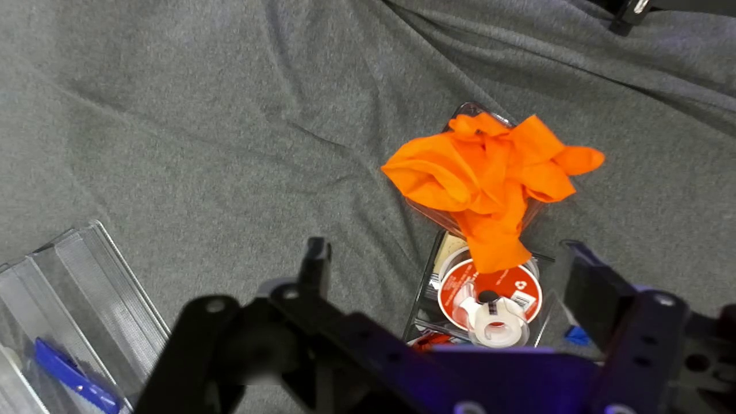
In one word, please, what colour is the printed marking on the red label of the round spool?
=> White
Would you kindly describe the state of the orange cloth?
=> Crumpled and bunched up
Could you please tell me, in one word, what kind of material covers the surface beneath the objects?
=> Fabric
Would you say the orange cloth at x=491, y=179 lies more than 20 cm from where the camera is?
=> yep
